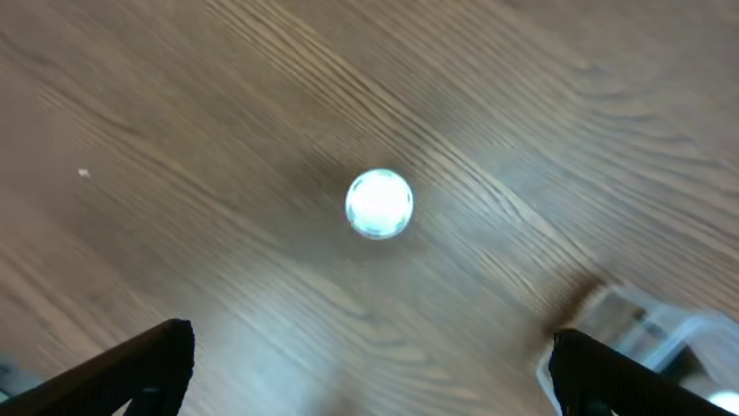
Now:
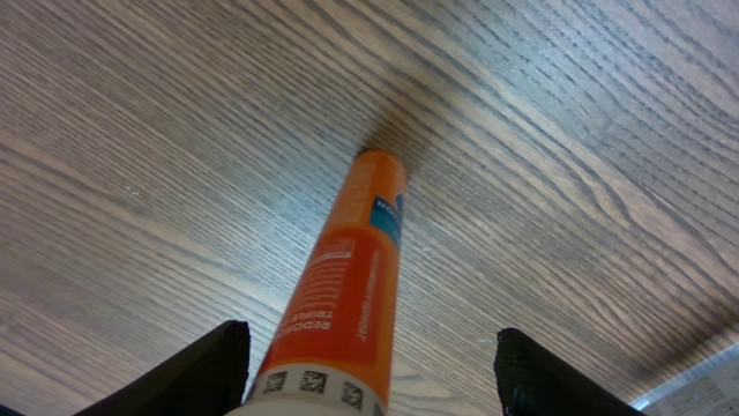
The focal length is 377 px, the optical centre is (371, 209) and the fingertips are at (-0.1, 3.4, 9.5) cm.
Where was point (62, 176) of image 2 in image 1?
[192, 184]
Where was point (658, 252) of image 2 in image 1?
[541, 239]
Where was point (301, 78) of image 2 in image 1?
[349, 134]
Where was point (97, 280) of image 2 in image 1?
[186, 260]
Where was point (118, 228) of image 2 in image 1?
[216, 220]
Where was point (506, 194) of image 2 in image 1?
[454, 202]
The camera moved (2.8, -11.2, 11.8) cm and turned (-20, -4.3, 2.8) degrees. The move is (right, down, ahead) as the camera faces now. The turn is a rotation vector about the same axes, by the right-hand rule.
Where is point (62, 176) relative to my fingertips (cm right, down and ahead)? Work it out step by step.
Same point in image 1: (192, 184)
Lens distortion: small
With the camera's turn undone = (192, 184) rotated by (20, 4.3, -2.8) degrees = (208, 55)
Disparity in x = 208 - 62 = 146 px
Pixels from centre = 208 - 371 = -163 px
Depth = (focal length * move right - pixels from centre * move ahead) / disparity = (377 * 2.8 - (-163) * 11.8) / 146 = (1055.6 - (-1923.4)) / 146 = 2979 / 146 = 20.4 cm
Right of the camera: about -17.0 cm
Down from the camera: about -1.8 cm
Offset = (right, down, depth) - fingertips = (-17.0, -1.8, 20.4) - (-0.1, 3.4, 9.5) = (-16.9, -5.2, 10.9) cm
Between the fingers? no
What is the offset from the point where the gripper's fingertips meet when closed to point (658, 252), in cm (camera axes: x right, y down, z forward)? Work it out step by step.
Same point in image 1: (541, 239)
Lens distortion: small
With the camera's turn undone = (541, 239) rotated by (20, 4.3, -2.8) degrees = (582, 93)
Disparity in y = 93 - 252 = -159 px
Pixels from centre = 93 - 209 = -116 px
Depth = (focal length * move down - pixels from centre * move ahead) / disparity = (377 * (-11.2) - (-116) * 11.8) / (-159) = (-4222.4 - (-1368.8)) / (-159) = -2853.6 / (-159) = 17.9 cm
Right of the camera: about 13.9 cm
Down from the camera: about 2.1 cm
Offset = (right, down, depth) - fingertips = (13.9, 2.1, 17.9) - (-0.1, 3.4, 9.5) = (14.0, -1.3, 8.4) cm
Between the fingers? no
